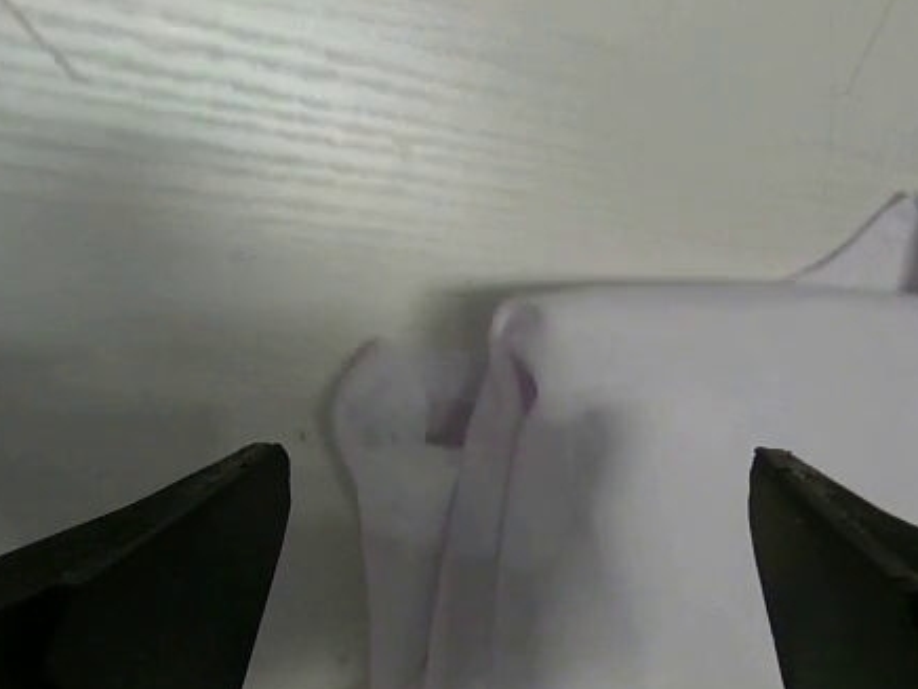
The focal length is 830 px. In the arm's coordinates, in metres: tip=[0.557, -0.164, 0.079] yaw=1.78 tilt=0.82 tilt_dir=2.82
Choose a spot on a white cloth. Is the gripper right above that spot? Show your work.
White cloth: at (609, 386)
Spot straight below the gripper: (410, 400)
Gap right in the image ≈ 0.039 m
Gap up in the image ≈ 0.005 m
Image right, in the arm's axes = (cos(yaw), sin(yaw)) = (cos(1.78), sin(1.78)) = (-0.208, 0.978)
Image up, in the arm's axes = (-sin(yaw), cos(yaw)) = (-0.978, -0.208)
Move = gap right × image right + gap up × image up = 0.039 × (-0.208, 0.978) + 0.005 × (-0.978, -0.208) = (-0.013, 0.037) m
New position = tip + move = (0.557, -0.164) + (-0.013, 0.037) = (0.544, -0.127) m
Distance to move = √((-0.013)² + 0.037²) = 0.039 m
Lined up (within 0.02 m)? 0.039 ≥ 0.02, so no
